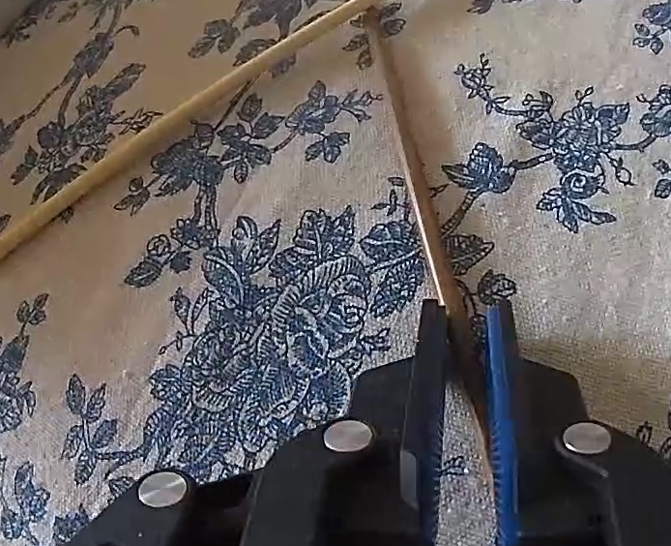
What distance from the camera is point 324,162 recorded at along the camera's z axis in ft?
0.519

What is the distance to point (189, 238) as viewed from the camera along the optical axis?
0.155 meters

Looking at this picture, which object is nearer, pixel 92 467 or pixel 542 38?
pixel 92 467

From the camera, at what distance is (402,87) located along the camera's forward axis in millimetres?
165

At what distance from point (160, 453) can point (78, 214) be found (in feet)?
0.248

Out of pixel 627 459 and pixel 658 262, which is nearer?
pixel 627 459

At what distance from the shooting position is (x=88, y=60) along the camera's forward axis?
0.197 meters

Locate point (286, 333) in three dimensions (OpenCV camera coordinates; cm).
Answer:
(-1.2, 1.4, 13.9)

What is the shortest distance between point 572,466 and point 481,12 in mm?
149

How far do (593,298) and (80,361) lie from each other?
5.04 inches

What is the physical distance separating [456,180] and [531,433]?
0.081m

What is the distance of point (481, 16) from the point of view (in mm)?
173

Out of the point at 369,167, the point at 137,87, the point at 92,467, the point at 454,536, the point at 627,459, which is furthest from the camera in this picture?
the point at 137,87

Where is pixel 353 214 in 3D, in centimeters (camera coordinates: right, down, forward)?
(0.4, -1.5, 15.0)

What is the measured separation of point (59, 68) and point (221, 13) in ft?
0.221

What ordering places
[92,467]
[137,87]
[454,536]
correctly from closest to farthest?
[454,536] < [92,467] < [137,87]

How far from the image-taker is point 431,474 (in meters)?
0.082

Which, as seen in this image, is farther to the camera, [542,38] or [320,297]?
[542,38]

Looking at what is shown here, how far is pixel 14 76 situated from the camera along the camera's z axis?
20.3cm

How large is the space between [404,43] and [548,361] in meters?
0.107

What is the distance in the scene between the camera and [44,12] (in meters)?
0.220

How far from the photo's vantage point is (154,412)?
13.6 cm

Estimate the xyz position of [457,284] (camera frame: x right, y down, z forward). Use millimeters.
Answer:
(28, 3, 136)
